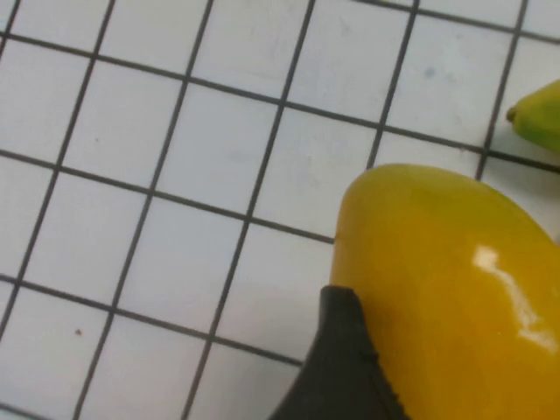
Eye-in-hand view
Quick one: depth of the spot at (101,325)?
21.2 cm from the camera.

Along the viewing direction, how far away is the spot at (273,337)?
About 20.9 cm.

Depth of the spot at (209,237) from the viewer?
Approximately 21.9 cm.

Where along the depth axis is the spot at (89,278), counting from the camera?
22.1 cm.

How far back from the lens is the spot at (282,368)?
Roughly 20.5 cm from the viewpoint.

